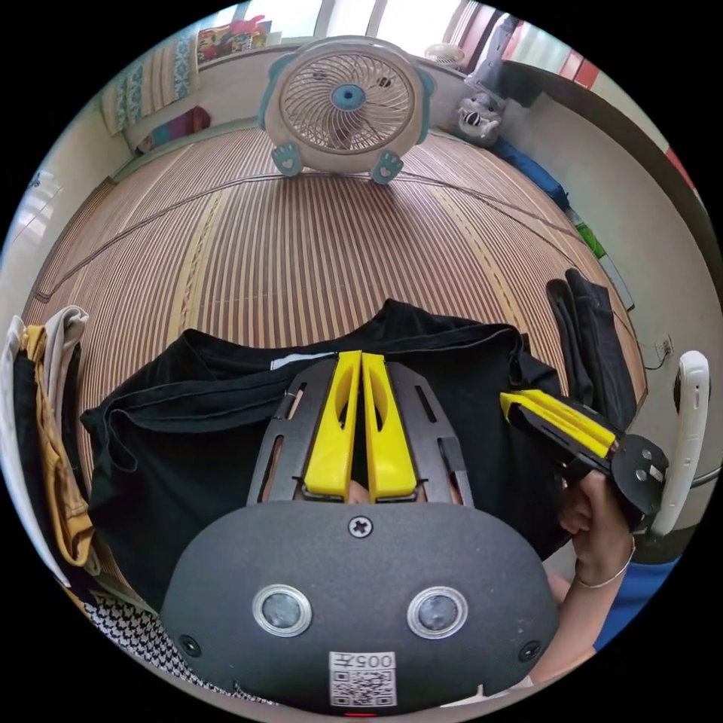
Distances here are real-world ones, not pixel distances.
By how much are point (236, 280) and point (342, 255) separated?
0.14m

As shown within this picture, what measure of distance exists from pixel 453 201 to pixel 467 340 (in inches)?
13.91

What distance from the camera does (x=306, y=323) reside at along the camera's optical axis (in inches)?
8.44

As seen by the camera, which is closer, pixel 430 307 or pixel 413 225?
pixel 430 307

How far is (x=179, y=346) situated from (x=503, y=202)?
775 mm

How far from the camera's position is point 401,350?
218 mm

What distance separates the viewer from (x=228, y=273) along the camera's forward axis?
8.40 inches

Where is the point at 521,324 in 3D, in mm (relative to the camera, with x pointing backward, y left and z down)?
(-269, -242, -62)

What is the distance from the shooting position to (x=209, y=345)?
0.18 meters

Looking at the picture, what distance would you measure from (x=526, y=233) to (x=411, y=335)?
1.630 feet

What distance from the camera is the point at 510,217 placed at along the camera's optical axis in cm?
39.0

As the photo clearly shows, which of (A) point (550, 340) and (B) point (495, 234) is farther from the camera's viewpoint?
(B) point (495, 234)

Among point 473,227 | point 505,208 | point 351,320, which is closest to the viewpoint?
point 351,320

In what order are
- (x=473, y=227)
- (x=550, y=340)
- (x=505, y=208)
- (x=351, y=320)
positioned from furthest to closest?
1. (x=505, y=208)
2. (x=473, y=227)
3. (x=550, y=340)
4. (x=351, y=320)

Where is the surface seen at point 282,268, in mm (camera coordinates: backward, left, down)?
(-230, 100, -116)

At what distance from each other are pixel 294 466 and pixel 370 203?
39.0 centimetres

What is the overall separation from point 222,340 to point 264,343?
0.04 meters

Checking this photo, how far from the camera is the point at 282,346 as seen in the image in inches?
7.98

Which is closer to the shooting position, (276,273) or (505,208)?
(276,273)

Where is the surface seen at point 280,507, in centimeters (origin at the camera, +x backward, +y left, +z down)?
(-4.9, 2.4, 4.1)

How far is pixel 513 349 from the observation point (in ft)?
0.77

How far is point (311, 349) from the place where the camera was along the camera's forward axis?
0.20 metres

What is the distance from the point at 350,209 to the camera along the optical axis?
286mm
